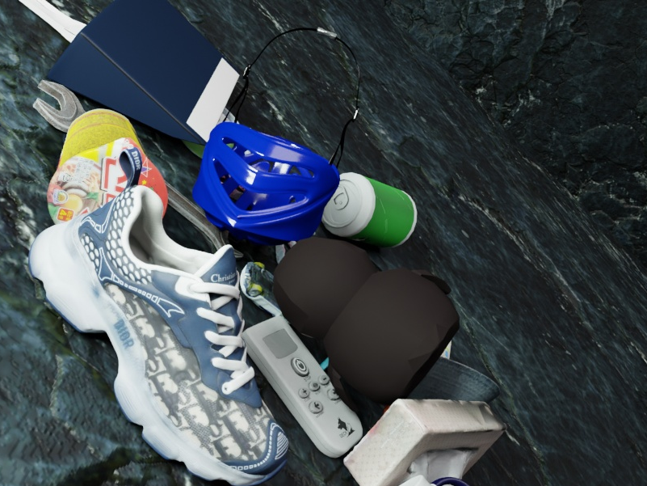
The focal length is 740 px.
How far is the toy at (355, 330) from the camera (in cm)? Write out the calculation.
Edges: (283, 258), (437, 361)
True size across the line of sight ~ 18.2 cm
Size in pixels = sqrt((437 - 283)**2 + (361 - 258)**2) = 185 px
Depth = focal length * true size / size in pixels = 740 * 18.2 / 185 = 72.8 cm
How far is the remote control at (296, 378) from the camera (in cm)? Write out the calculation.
Edges: (257, 323), (349, 449)
True size across the line of sight ~ 15.4 cm
Size in pixels = sqrt((349 - 257)**2 + (449 - 323)**2) = 156 px
Depth = focal length * true size / size in pixels = 740 * 15.4 / 156 = 73.1 cm
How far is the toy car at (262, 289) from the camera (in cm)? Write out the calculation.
Edges: (259, 262), (272, 316)
True size across the line of sight ~ 5.9 cm
Size in pixels = sqrt((272 - 259)**2 + (316 - 262)**2) = 56 px
Depth = focal length * true size / size in pixels = 740 * 5.9 / 56 = 78.0 cm
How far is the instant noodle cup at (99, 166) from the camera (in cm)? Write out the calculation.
Edges: (46, 193), (167, 192)
True size across the line of sight ~ 11.0 cm
Size in pixels = sqrt((167 - 46)**2 + (193 - 192)**2) = 121 px
Depth = focal length * true size / size in pixels = 740 * 11.0 / 121 = 67.3 cm
